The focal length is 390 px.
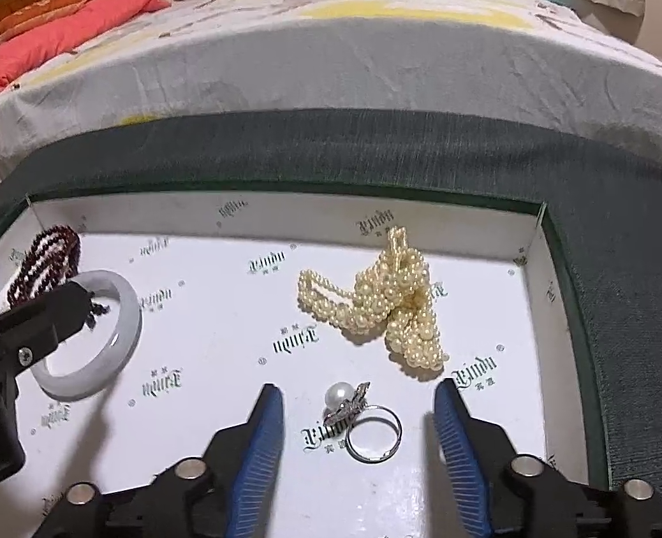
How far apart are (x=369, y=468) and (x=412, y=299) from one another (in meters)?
0.069

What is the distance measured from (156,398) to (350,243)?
4.49 inches

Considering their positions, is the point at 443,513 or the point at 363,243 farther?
the point at 363,243

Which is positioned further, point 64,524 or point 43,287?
point 43,287

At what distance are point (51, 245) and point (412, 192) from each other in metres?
0.223

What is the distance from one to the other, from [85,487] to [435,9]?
485mm

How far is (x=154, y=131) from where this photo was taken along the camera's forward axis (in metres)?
0.377

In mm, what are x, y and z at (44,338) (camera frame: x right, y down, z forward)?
(-88, 19, 95)

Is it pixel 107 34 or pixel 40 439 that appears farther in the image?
pixel 107 34

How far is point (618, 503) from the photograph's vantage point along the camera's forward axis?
5.4cm

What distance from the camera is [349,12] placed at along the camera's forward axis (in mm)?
354

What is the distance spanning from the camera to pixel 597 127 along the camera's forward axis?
293 mm

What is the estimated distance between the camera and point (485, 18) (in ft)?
1.062

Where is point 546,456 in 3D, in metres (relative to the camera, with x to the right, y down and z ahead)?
(0.074, 0.065, 0.110)

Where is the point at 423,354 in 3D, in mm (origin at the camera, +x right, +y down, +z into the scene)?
(35, 32, 141)

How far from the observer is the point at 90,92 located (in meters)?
0.436

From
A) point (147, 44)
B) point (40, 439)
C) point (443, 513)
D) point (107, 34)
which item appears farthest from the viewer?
point (107, 34)

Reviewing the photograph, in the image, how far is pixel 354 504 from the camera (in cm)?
10.9

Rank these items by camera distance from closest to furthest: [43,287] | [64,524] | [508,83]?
[64,524] < [43,287] < [508,83]

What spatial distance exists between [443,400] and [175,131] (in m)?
0.368

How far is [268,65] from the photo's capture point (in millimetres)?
363

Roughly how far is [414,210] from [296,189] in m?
0.055

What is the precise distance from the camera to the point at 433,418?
12.7cm
